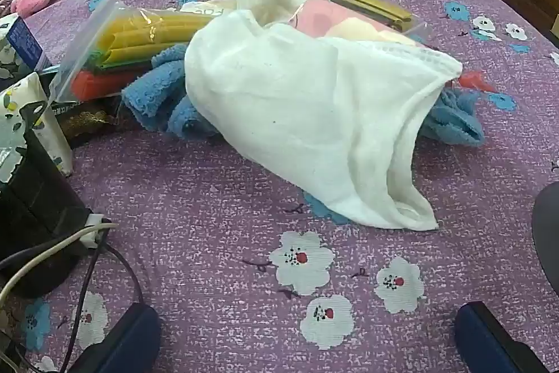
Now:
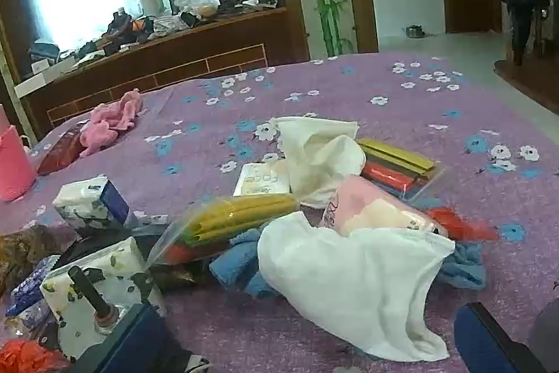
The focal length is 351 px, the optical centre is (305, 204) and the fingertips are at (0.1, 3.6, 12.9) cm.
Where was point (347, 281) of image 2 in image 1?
[307, 94]
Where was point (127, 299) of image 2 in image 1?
[10, 138]
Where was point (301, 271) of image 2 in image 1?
[242, 80]
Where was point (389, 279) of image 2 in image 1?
[365, 109]
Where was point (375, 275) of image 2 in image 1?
[346, 98]
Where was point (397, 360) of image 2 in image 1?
[370, 225]
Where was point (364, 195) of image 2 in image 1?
[331, 16]
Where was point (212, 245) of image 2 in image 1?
[130, 71]
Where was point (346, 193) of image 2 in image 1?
[309, 13]
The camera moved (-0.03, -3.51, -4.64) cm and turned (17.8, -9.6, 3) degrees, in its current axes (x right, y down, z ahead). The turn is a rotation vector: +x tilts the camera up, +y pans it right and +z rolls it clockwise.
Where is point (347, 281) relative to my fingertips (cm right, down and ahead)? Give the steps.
Match in image 1: (307, 94)
Lens distortion: small
Corrected for the turn = (307, 94) rotated by (-17.8, 9.6, -3) degrees = (363, 204)
Shift in y = 204 − 281 = -77 px
Pixels from centre = 204 − 204 = 0 px
Depth = (focal length × move down − pixels from centre × move ahead) / shift = (351 × (-3.51) − 0 × (-4.64)) / (-77) = (-1232.01 − 0) / (-77) = -1232.01 / (-77) = 16.0 cm
Right of the camera = (x − centre x) × depth / focal length = (347 − 305) × 16.0 / 351 = 1.9 cm
Down from the camera = (y − centre y) × depth / focal length = (281 − 204) × 16.0 / 351 = 3.5 cm
From the fingertips = (right, down, depth) − fingertips = (1.9, 3.5, 16.0) − (0.1, 3.6, 12.9) = (1.8, -0.1, 3.1) cm
Between the fingers? no
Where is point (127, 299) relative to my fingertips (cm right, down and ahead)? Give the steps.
Match in image 1: (10, 138)
Lens distortion: too large to triangulate
Estimated depth ≈ 15.8 cm
Right of the camera ≈ -9.2 cm
Down from the camera ≈ 4.8 cm
From the fingertips = (right, down, depth) − fingertips = (-9.2, 4.8, 15.8) − (0.1, 3.6, 12.9) = (-9.3, 1.2, 2.9) cm
Between the fingers? no
